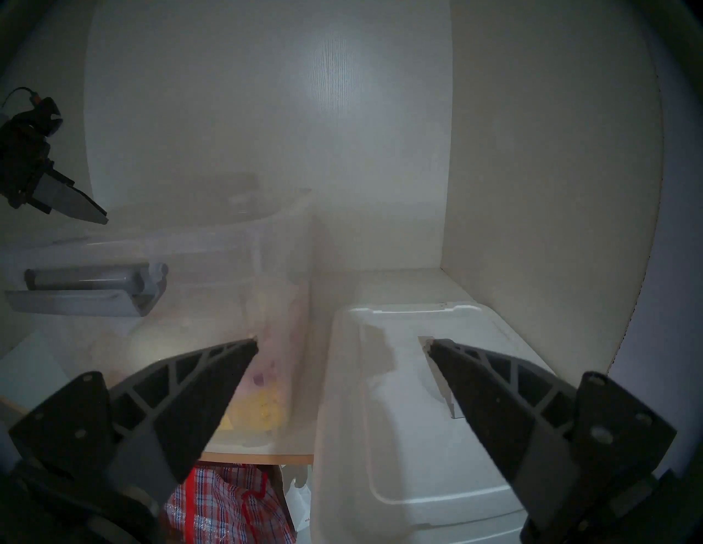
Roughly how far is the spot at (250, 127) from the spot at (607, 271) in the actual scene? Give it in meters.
Close to 0.708 m.
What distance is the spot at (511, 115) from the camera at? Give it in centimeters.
About 38.8 cm.
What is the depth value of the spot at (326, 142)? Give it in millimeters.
Close to 622 mm.
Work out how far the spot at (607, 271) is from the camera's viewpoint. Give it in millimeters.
The camera is 241 mm from the spot at (607, 271).
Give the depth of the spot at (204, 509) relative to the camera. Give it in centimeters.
Maybe 57.1 cm.
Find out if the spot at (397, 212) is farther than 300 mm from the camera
Yes.
